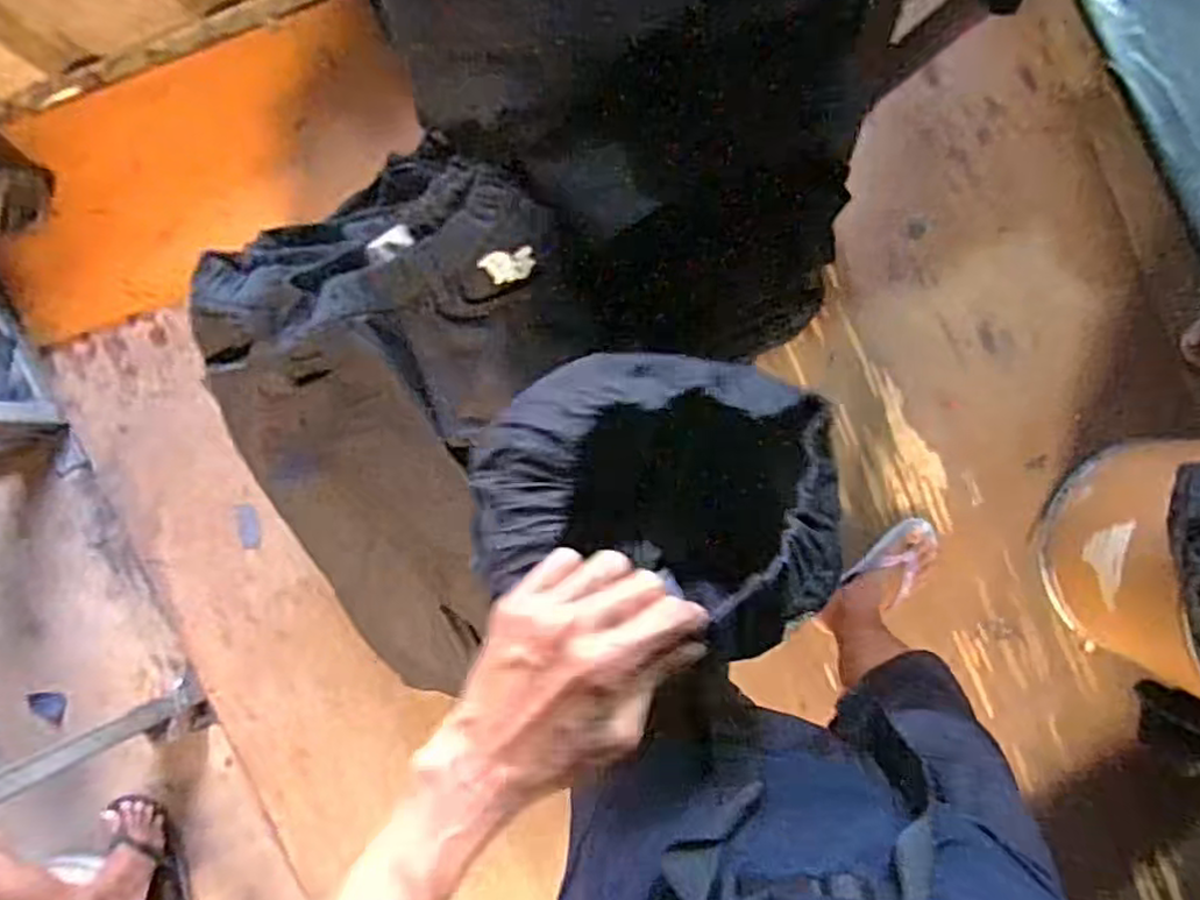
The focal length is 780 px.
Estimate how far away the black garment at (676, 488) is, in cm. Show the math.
Endpoints: (474, 506), (841, 506)
Actual span ≈ 21.7 cm
Span in pixels = 841 − 474 = 367 px
Depth = focal length × actual span ÷ span in pixels = 780 × 21.7 ÷ 367 = 46.1 cm
